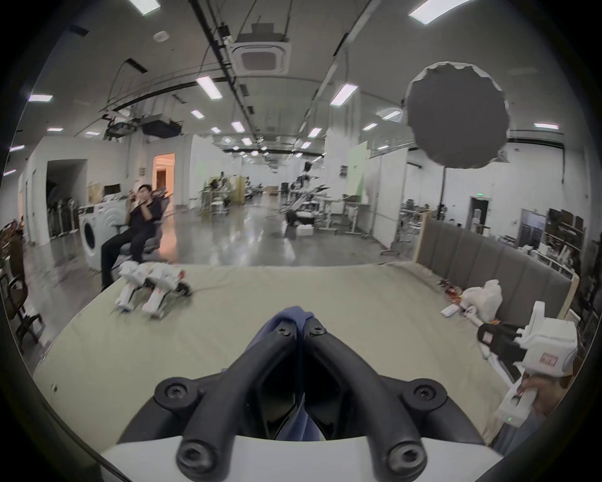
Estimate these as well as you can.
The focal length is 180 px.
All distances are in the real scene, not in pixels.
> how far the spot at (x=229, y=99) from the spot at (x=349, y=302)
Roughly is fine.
That's roughly 708cm.
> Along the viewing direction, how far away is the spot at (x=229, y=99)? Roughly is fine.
Roughly 460cm from the viewpoint.
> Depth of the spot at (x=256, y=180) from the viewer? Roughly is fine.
Close to 664cm.
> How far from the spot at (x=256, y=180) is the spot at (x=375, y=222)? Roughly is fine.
Just about 503cm.
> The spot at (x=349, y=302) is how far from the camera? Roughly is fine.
It's roughly 74cm from the lens.
